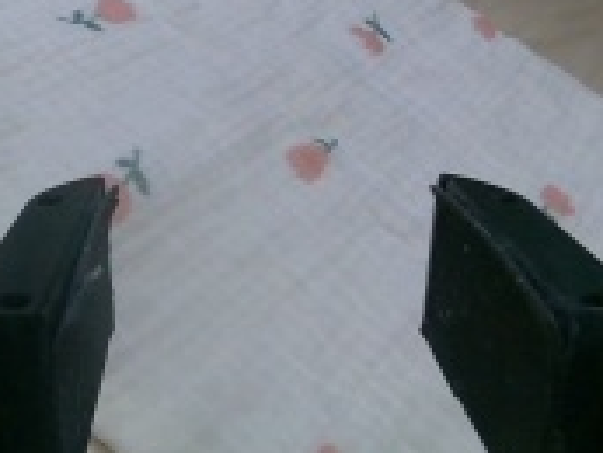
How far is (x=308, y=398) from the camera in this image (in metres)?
0.210

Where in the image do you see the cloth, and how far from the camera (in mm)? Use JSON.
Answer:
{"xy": [277, 169], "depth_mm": 260}

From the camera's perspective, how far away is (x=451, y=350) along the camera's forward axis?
9.7 centimetres

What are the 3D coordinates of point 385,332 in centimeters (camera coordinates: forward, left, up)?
(23.3, -2.4, -3.1)

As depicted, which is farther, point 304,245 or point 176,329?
point 304,245

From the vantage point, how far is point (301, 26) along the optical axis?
319 millimetres

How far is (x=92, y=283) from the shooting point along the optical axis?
86 mm

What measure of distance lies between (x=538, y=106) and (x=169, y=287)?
20.1 centimetres

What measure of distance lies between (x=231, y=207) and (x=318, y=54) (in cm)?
9.8

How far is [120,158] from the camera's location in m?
0.238

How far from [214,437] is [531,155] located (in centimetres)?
18.6

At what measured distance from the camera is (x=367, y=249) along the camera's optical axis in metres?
0.252

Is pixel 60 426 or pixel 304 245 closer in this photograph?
pixel 60 426

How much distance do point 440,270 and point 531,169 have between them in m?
0.224

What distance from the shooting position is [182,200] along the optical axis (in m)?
0.236

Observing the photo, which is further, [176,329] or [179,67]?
[179,67]

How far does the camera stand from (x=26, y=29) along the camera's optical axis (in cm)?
26.0

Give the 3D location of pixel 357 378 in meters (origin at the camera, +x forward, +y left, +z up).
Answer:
(0.220, -0.015, -0.042)
